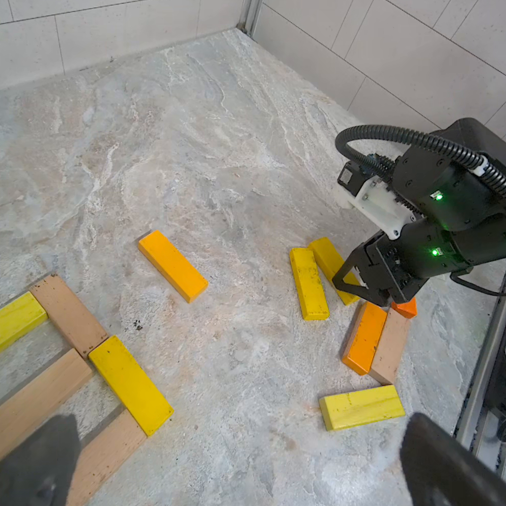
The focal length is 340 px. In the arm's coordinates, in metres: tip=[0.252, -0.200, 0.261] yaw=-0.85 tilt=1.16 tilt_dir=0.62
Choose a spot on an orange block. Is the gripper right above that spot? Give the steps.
Orange block: at (360, 340)
Where the gripper would land: (166, 492)
Offset right in the image ≈ 0.204 m
Offset up in the image ≈ 0.137 m
Image right, in the arm's axes = (cos(yaw), sin(yaw)) = (cos(-0.85), sin(-0.85)) = (0.660, -0.751)
Image up, in the arm's axes = (-sin(yaw), cos(yaw)) = (0.751, 0.660)
Move = offset right × image right + offset up × image up = 0.204 × (0.660, -0.751) + 0.137 × (0.751, 0.660) = (0.238, -0.063) m
Goal = tip + move = (0.252, -0.200) + (0.238, -0.063) = (0.490, -0.263) m
Length of the move = √(0.238² + (-0.063)²) = 0.246 m
Lined up (within 0.02 m)? 0.246 ≥ 0.02, so no
